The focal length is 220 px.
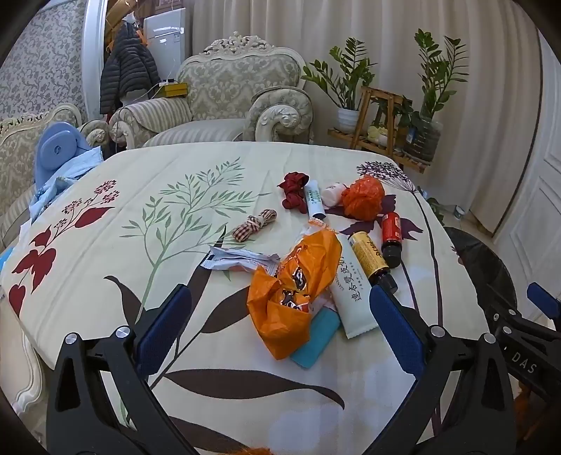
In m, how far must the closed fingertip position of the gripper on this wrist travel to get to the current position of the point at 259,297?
0.020

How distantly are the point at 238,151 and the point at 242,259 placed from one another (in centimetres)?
30.9

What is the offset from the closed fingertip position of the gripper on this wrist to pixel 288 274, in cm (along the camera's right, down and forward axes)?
(0.5, -0.1, 1.7)

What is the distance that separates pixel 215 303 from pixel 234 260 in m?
0.043

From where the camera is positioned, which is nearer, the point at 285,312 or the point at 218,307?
the point at 285,312

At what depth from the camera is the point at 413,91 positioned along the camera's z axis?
108.0 cm

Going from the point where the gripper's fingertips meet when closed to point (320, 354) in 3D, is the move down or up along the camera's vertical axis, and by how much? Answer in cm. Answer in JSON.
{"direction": "down", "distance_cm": 5.8}

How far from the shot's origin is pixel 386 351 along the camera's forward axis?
0.132 meters

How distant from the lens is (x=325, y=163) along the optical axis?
1.279ft

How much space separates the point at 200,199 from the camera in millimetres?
287

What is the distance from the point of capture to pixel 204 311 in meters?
0.160

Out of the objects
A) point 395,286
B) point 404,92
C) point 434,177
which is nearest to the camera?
point 395,286

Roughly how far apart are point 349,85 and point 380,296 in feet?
4.051

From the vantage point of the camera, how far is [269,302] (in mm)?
135

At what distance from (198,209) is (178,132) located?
1040 mm

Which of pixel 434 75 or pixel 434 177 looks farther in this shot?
pixel 434 177

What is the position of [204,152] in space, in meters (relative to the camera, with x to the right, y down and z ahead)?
(-0.168, -0.162, 0.434)

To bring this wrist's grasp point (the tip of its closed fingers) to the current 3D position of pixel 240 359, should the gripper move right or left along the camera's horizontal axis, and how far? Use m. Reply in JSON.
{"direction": "left", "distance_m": 0.029}

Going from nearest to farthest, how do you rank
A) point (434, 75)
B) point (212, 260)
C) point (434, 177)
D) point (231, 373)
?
point (231, 373)
point (212, 260)
point (434, 75)
point (434, 177)

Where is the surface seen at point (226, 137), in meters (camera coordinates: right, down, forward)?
(-0.272, -0.445, 0.994)

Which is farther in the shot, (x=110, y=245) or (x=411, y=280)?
(x=110, y=245)

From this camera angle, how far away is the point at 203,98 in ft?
4.660

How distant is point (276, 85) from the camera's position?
134.4 cm

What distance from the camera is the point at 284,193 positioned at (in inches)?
11.93

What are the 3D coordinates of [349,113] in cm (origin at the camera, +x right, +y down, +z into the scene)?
(35.5, -58.1, 97.5)

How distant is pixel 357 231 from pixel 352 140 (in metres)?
0.932

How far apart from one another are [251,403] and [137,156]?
0.567m
